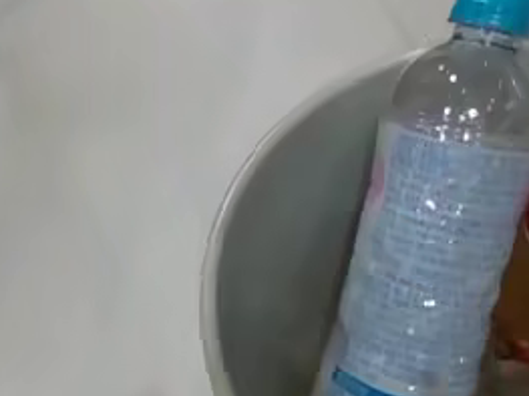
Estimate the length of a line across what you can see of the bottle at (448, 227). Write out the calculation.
Real size ≈ 5.8 cm
Edges: (364, 203), (511, 245)
Size in the image = √((511 − 364)² + (245 − 203)²) = 153 px
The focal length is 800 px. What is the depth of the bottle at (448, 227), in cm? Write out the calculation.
Distance = focal length × real size / size in the image = 800 × 5.8 / 153 = 30.3 cm
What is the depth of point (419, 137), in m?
0.291
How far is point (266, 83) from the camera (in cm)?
64.2
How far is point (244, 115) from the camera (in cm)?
62.7
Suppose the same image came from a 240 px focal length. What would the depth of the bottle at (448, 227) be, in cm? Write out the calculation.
Distance = focal length × real size / size in the image = 240 × 5.8 / 153 = 9.1 cm
